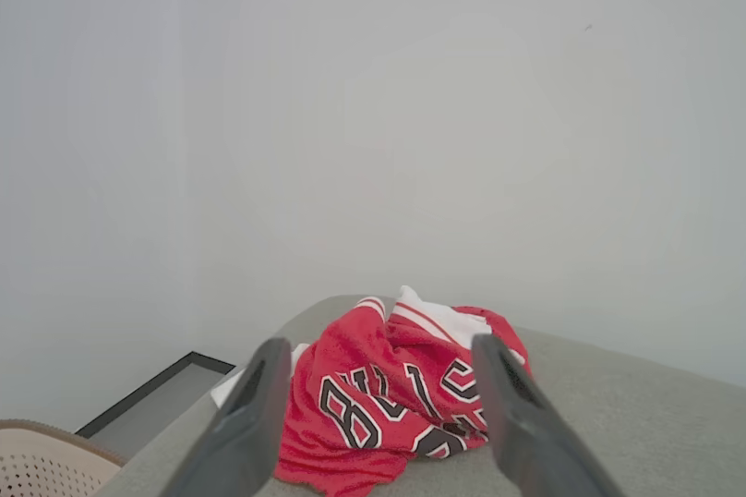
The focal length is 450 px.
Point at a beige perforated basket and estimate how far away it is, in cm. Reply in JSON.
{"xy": [10, 457], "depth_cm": 53.8}
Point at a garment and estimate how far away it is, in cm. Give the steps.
Location: (383, 400)
Edge pixels: (354, 308), (419, 455)
Apparent size = √((419 − 354)² + (455 − 308)²) = 161 px
Actual size ≈ 10.9 cm
Distance = focal length × actual size / apparent size = 450 × 10.9 / 161 = 30.5 cm
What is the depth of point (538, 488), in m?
0.068
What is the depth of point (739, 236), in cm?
56.1
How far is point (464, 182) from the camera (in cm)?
63.7
